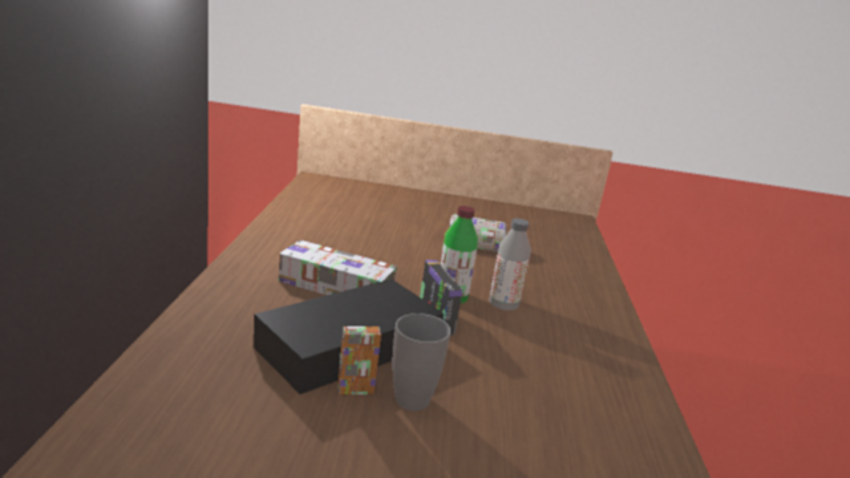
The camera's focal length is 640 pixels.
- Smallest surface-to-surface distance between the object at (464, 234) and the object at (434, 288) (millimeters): 23
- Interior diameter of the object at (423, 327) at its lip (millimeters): 70
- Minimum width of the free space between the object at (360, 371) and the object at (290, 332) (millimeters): 9
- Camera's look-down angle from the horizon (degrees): 22
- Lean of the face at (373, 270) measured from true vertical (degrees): 90
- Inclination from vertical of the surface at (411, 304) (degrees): 90
